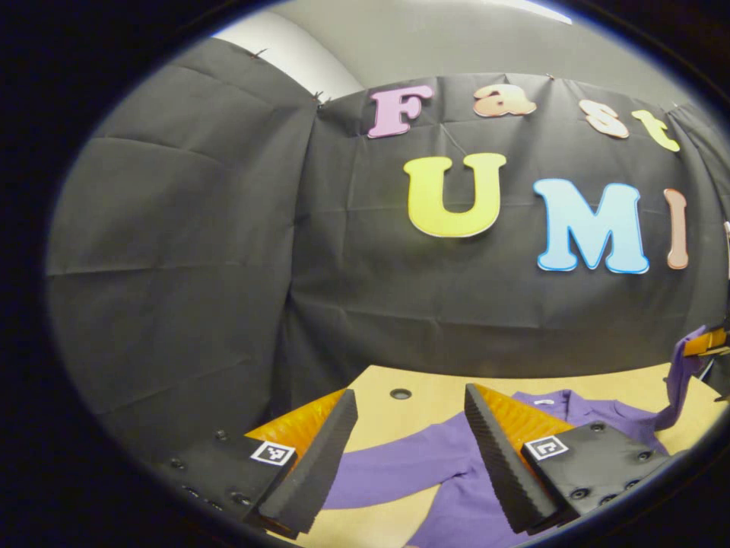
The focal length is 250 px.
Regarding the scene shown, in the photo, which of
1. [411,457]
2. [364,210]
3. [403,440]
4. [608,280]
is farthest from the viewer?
[364,210]

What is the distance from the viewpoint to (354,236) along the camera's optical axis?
0.972 meters

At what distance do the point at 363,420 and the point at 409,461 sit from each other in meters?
0.173

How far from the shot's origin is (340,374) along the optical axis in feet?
3.162

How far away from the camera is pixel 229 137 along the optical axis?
76.8cm

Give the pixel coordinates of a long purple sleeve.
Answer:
(376, 476)

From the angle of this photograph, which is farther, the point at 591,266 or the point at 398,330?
the point at 398,330

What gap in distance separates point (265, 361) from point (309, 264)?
540 millimetres

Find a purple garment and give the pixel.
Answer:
[407, 464]

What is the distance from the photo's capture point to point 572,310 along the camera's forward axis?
538 millimetres

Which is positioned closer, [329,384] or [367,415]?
[367,415]

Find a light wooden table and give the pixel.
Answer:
(604, 383)

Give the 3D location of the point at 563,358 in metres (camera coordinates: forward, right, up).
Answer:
(0.538, 0.621, -0.313)

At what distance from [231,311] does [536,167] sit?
1.282m

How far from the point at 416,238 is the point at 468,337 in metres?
0.425

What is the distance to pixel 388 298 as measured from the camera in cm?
86.4

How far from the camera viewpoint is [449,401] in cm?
53.1

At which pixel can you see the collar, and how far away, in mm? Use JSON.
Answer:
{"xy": [551, 402], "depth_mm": 412}

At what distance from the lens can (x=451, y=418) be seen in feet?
1.476

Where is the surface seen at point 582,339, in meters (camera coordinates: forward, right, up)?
(0.511, 0.672, -0.239)

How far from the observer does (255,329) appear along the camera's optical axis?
3.112 feet
